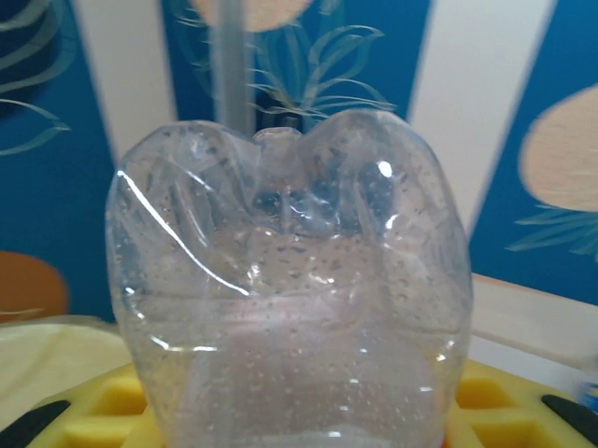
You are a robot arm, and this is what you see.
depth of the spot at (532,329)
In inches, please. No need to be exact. ~24 in.
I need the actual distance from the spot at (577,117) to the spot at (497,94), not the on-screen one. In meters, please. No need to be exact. ~0.09 m.
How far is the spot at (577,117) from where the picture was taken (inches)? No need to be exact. ~17 in.
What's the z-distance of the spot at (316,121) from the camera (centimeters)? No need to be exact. ~57 cm.
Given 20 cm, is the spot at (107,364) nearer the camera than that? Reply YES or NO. NO.
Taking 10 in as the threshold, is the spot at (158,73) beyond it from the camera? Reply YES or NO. YES.
